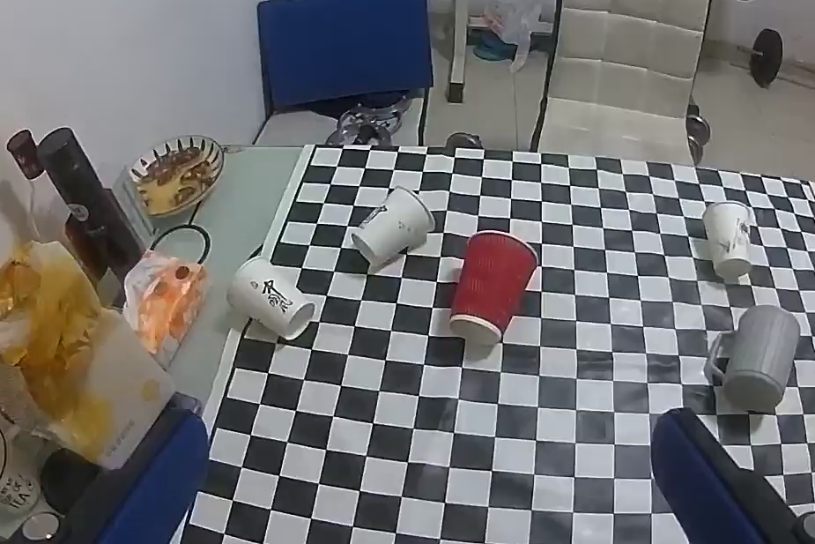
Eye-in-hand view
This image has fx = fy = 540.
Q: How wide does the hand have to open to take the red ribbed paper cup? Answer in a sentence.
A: The real width of the red ribbed paper cup is roughly 2.9 inches.
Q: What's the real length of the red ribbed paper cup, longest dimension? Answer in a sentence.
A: In the real world, the longest dimension of the red ribbed paper cup is about 5.1 inches.
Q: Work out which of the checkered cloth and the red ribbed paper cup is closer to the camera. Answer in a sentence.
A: Checking the checkered cloth against the red ribbed paper cup, the one with less depth is the checkered cloth.
